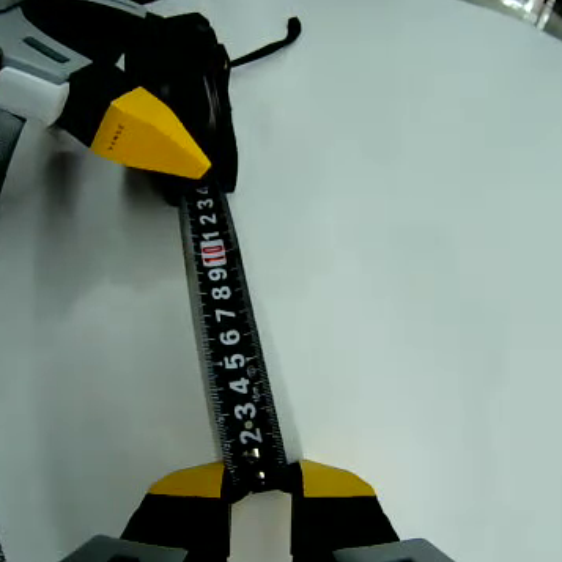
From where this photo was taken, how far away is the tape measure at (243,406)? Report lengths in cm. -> 11.4
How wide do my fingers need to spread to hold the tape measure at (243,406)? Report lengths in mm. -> 23
